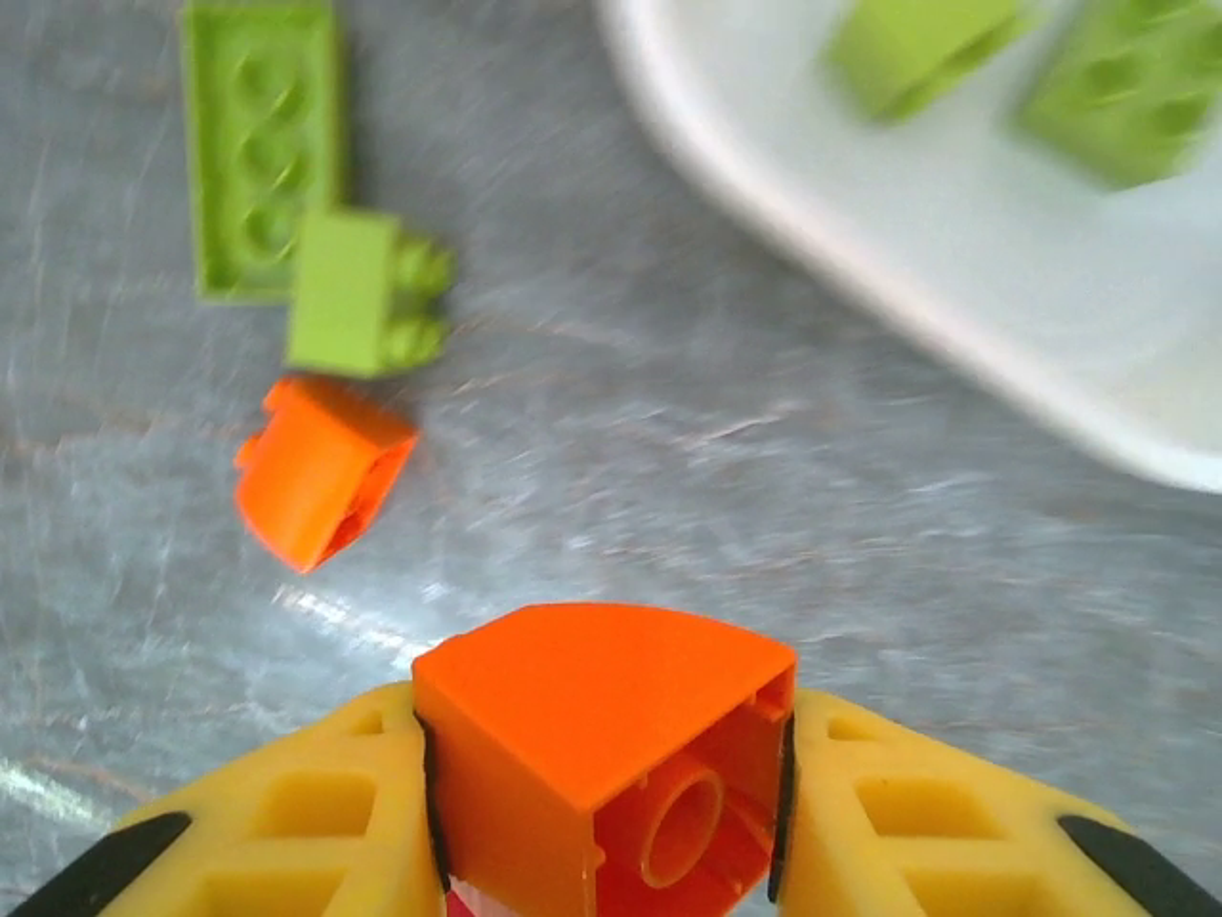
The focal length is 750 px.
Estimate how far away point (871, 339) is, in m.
0.18
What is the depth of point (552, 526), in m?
0.19
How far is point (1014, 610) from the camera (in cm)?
18.8
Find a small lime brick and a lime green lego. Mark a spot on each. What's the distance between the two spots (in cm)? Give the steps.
Small lime brick: pixel (363, 319), depth ≈ 15.1 cm
Lime green lego: pixel (264, 75), depth ≈ 16.4 cm
Offset in the image plane ≈ 6.2 cm
Depth offset = 16.4 - 15.1 = 1.3 cm
Distance = √(offset in the image plane² + depth offset²) = √(6.2² + 1.3²) = 6.3 cm
